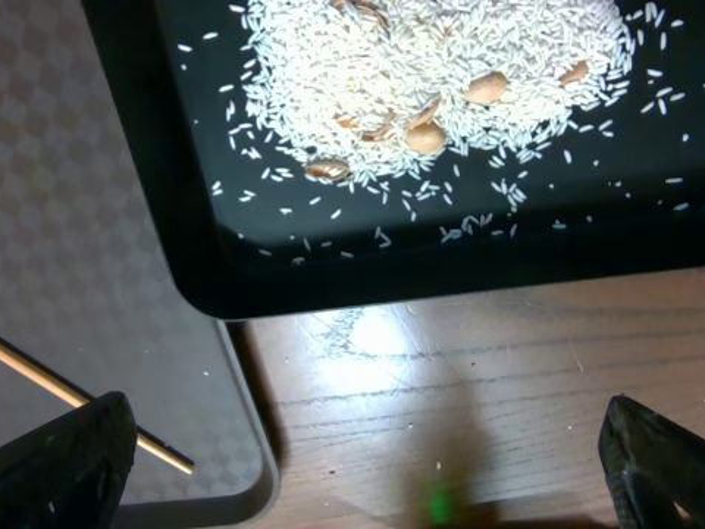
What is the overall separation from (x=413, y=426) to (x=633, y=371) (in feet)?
0.421

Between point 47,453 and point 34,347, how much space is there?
0.271 m

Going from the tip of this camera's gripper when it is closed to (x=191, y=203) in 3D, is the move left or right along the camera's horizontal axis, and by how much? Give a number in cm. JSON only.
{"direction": "left", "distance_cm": 8.1}

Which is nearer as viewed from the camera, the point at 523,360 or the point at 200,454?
the point at 523,360

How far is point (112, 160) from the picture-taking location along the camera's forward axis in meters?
0.245

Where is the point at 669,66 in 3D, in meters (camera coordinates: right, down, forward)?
(0.135, -0.085, 0.199)

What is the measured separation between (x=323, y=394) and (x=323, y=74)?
179mm

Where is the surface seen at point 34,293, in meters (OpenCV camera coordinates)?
(-0.185, 0.017, 0.280)

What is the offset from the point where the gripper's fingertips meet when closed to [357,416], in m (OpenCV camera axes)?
(0.002, 0.058, 0.196)

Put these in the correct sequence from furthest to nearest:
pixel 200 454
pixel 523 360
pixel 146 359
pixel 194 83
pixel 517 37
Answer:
pixel 200 454 > pixel 146 359 > pixel 523 360 > pixel 194 83 > pixel 517 37

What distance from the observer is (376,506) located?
0.316 meters

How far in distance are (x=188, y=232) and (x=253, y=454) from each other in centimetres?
15.7

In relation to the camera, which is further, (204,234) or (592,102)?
(204,234)

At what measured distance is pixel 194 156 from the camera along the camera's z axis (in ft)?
0.777

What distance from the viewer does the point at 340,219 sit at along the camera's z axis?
24.2 cm

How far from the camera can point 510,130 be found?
0.705 feet

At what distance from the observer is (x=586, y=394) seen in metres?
0.268

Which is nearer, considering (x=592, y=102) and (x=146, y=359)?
(x=592, y=102)

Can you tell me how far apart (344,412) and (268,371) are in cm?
5.3

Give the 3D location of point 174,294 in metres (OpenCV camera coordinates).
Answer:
(-0.100, 0.017, 0.269)

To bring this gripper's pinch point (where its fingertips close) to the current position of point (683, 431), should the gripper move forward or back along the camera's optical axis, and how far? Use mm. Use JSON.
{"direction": "back", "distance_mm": 17}

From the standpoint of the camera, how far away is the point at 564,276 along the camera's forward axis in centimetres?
20.5

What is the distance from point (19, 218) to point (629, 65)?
0.313m

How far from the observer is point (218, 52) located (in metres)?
0.219

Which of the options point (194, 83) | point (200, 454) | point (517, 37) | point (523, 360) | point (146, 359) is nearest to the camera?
point (517, 37)

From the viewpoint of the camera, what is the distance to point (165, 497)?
329 millimetres

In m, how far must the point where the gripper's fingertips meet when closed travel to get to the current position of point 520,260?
0.153
